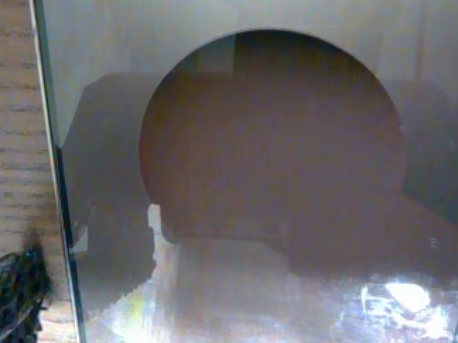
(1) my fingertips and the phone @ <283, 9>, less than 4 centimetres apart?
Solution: no
